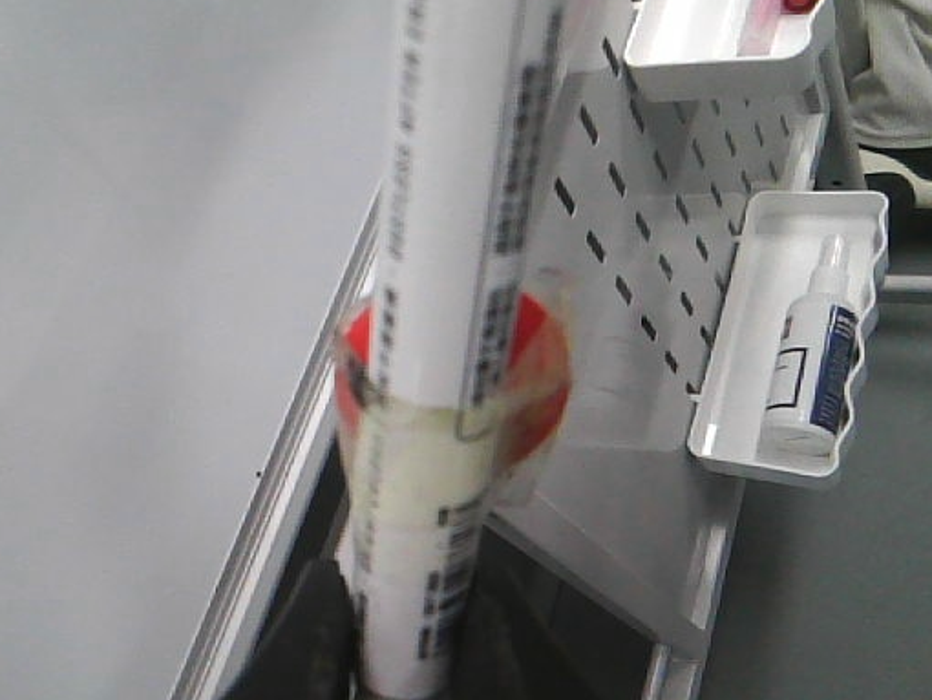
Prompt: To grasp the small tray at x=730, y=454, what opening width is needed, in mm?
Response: Roughly 88 mm.

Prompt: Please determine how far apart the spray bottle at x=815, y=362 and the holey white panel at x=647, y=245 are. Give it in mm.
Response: Roughly 133 mm.

